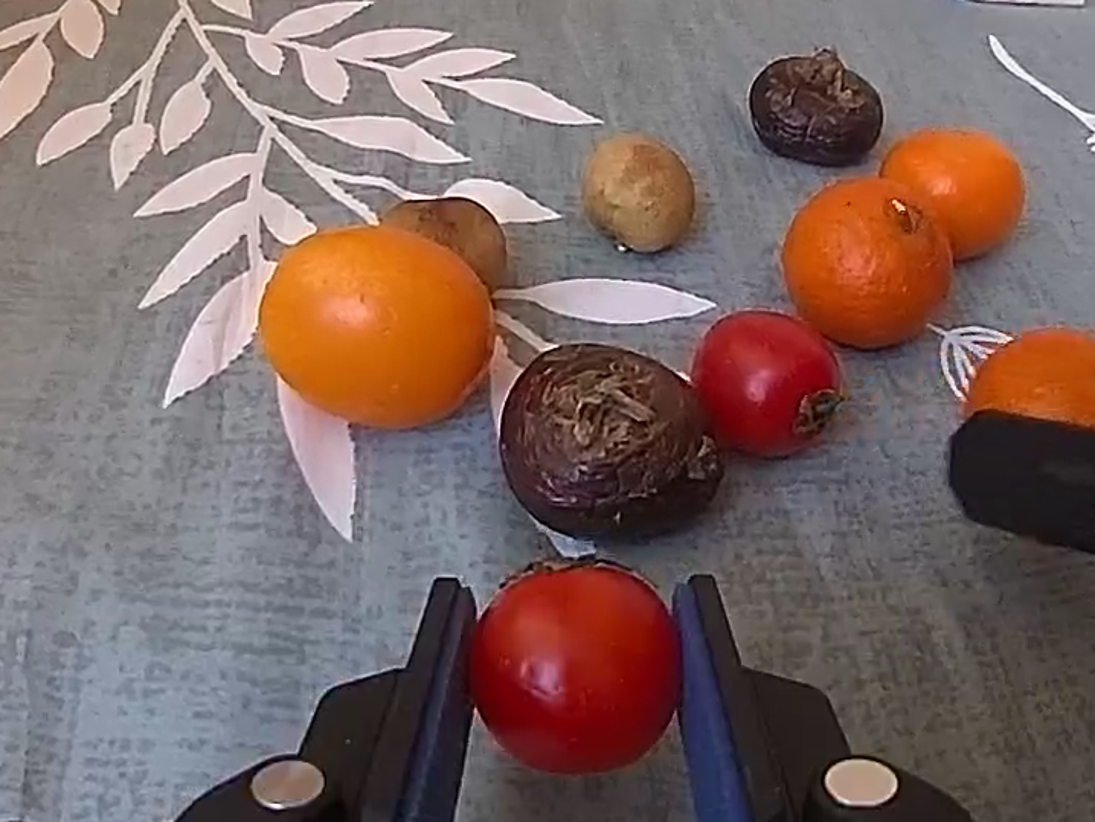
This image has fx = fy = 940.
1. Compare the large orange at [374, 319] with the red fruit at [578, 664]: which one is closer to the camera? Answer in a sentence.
Looking at the large orange at [374, 319] and the red fruit at [578, 664], what sits nearer the lens is the red fruit.
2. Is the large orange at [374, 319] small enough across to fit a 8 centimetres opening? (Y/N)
Y
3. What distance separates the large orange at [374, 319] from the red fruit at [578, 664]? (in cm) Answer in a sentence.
From the large orange at [374, 319] to the red fruit at [578, 664] it is 7.8 centimetres.
